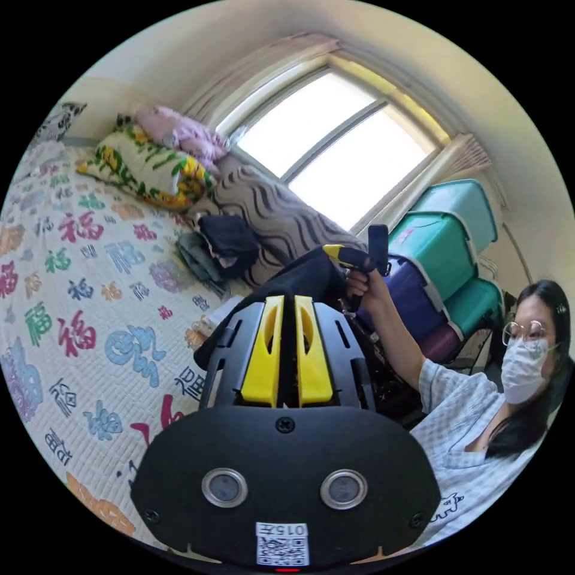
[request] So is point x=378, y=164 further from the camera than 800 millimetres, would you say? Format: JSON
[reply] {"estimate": true}
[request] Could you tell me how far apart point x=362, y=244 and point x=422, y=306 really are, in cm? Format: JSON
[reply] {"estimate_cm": 53.5}
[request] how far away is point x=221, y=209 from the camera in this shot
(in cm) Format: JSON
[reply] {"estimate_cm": 107.1}
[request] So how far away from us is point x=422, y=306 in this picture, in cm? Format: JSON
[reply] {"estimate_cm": 71.2}
